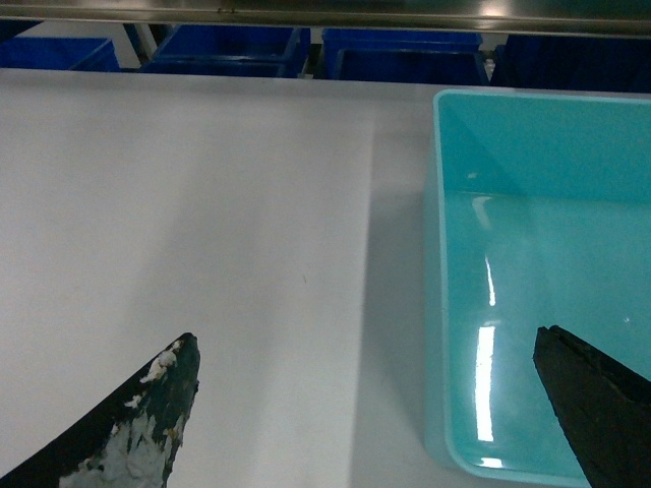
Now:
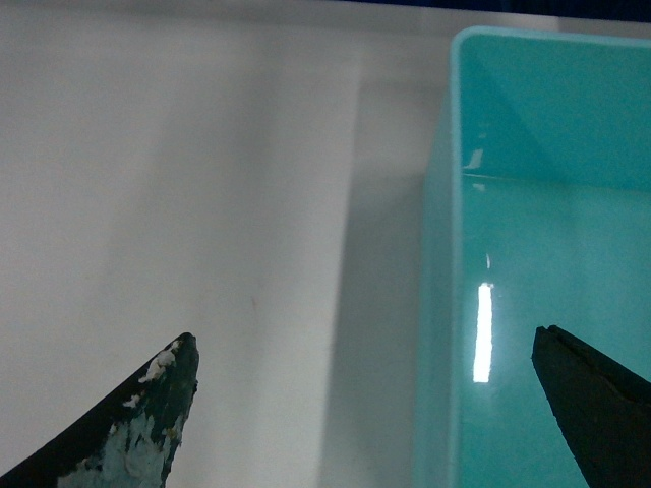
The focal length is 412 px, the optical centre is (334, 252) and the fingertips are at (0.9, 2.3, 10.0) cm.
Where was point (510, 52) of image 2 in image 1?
[475, 105]
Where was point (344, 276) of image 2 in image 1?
[369, 260]
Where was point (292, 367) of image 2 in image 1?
[335, 320]
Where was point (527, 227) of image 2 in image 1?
[498, 226]
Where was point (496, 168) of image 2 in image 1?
[472, 186]
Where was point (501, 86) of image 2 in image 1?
[472, 129]
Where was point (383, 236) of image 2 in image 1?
[396, 233]
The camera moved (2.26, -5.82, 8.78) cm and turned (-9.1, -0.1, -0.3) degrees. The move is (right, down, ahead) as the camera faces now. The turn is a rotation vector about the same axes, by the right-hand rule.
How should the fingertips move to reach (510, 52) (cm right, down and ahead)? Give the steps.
Same point in image 1: (475, 105)
Lens distortion: small
Without the rotation = (475, 105) rotated by (9.1, 0.1, 0.3) degrees = (487, 27)
Parallax in y = 27 - 52 = -25 px
Pixels from centre = 27 - 252 = -225 px
Depth = (focal length * move down - pixels from centre * move ahead) / parallax = (412 * (-5.82) - (-225) * 8.78) / (-25) = (-2397.84 - (-1975.5)) / (-25) = -422.34 / (-25) = 16.9 cm
Right of the camera: about 7.3 cm
Down from the camera: about -8.3 cm
Offset = (right, down, depth) - fingertips = (7.3, -8.3, 16.9) - (0.9, 2.3, 10.0) = (6.4, -10.6, 6.9) cm
Would closing now pinch that exact spot? no
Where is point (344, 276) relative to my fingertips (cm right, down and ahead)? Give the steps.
Same point in image 1: (369, 260)
Lens distortion: small
Without the rotation = (369, 260) rotated by (9.1, 0.1, 0.3) degrees = (370, 194)
Parallax in y = 194 - 276 = -82 px
Pixels from centre = 194 - 252 = -58 px
Depth = (focal length * move down - pixels from centre * move ahead) / parallax = (412 * (-5.82) - (-58) * 8.78) / (-82) = (-2397.84 - (-509.24)) / (-82) = -1888.6 / (-82) = 23.0 cm
Right of the camera = (x - centre x) * depth / focal length = (344 - 334) * 23.0 / 412 = 0.6 cm
Down from the camera = (y - centre y) * depth / focal length = (276 - 252) * 23.0 / 412 = 1.3 cm
Offset = (right, down, depth) - fingertips = (0.6, 1.3, 23.0) - (0.9, 2.3, 10.0) = (-0.3, -1.0, 13.0) cm
Would closing now pinch that exact spot? no
